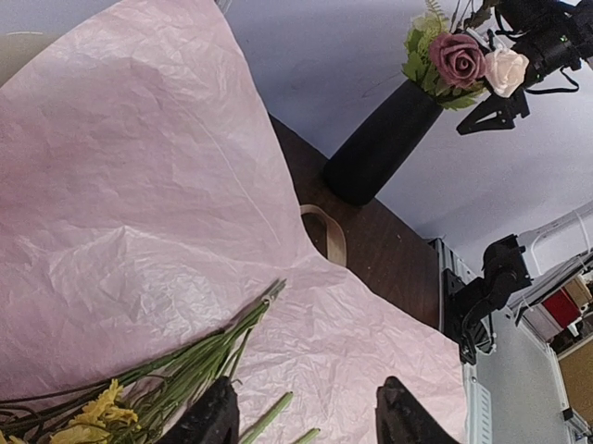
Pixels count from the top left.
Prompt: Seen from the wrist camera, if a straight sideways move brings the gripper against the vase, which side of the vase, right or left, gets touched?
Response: left

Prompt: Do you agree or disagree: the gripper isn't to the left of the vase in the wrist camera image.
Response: disagree

